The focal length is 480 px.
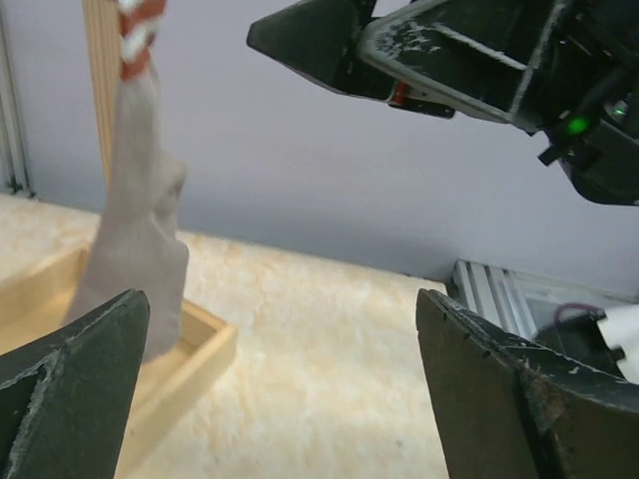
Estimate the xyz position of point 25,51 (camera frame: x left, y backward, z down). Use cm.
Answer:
(42.4, -65.8, -27.1)

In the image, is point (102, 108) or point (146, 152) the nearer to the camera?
point (146, 152)

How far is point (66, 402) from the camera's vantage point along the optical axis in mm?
90

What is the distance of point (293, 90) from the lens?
664mm

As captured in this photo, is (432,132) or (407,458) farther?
(432,132)

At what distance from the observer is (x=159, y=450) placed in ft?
1.411

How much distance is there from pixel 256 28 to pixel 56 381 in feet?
0.738

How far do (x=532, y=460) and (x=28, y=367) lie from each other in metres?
0.088

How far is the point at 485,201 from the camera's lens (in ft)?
2.390

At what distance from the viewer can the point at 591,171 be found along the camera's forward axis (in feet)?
1.034

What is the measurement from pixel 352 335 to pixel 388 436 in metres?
0.138

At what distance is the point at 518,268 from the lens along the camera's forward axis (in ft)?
2.571

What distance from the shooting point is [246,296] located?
62.1 centimetres

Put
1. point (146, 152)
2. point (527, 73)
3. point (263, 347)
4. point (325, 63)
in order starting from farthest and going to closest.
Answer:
point (263, 347)
point (325, 63)
point (146, 152)
point (527, 73)

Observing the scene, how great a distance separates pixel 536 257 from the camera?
2.524ft

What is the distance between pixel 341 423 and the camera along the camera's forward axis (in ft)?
1.630

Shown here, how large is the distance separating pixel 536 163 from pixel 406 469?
17.72 inches

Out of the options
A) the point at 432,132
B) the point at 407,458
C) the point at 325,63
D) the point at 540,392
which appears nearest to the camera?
the point at 540,392

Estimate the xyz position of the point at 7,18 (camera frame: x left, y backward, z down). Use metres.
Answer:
(0.436, -0.635, -0.309)

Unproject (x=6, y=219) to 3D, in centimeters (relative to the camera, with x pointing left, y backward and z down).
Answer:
(44.7, -65.1, -2.9)

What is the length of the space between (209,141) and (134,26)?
0.514m

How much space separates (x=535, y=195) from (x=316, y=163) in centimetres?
31.8
